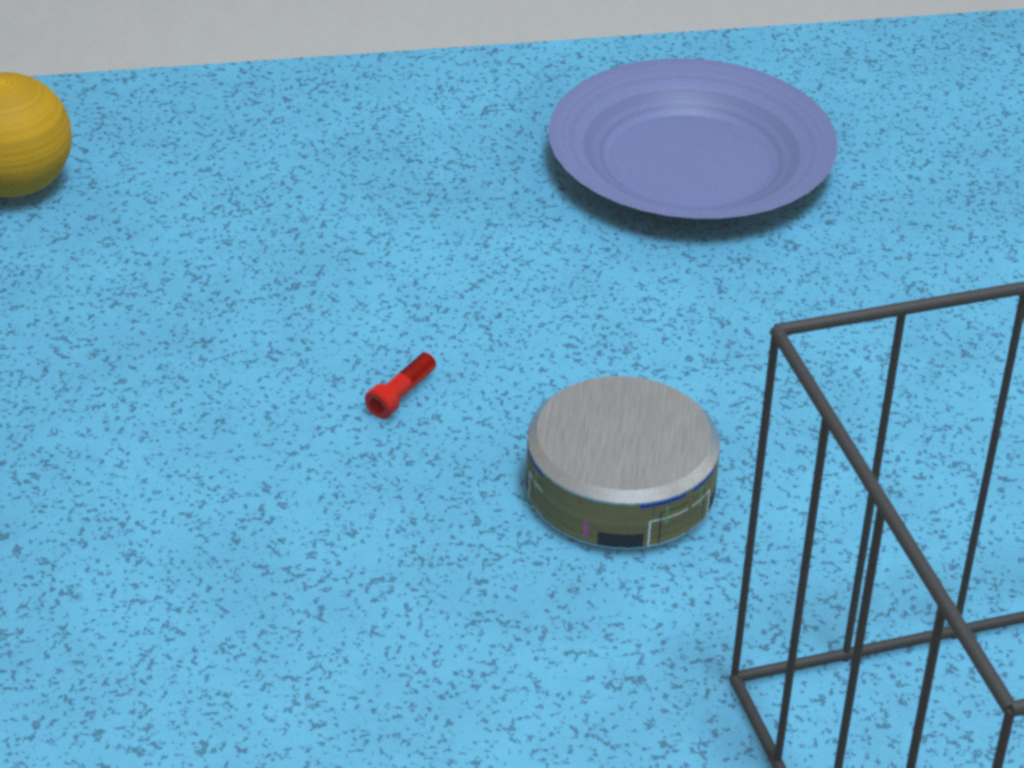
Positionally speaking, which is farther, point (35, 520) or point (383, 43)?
point (383, 43)

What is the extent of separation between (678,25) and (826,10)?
0.204 meters

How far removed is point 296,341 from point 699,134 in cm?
27.4

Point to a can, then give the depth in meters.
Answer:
(622,462), 0.998 meters

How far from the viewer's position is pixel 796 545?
1011mm

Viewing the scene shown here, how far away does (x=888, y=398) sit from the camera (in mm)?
867

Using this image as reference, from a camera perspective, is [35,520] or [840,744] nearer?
[840,744]

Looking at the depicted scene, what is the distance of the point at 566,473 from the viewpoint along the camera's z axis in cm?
99.2

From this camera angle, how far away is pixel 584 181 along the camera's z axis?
1.189 m

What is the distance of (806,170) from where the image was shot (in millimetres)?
1211

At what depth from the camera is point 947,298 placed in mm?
844

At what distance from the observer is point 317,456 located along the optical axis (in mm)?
1050

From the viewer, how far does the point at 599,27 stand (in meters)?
3.007

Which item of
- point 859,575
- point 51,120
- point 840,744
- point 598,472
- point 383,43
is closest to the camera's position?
point 840,744

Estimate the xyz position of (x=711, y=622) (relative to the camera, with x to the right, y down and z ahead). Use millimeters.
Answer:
(84, 101, 974)

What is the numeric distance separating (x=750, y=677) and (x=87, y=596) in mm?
281

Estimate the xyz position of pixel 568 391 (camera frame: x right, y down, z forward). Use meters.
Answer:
(0.025, 0.003, 1.034)

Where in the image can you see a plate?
[693, 138]

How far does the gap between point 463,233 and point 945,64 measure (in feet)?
1.063
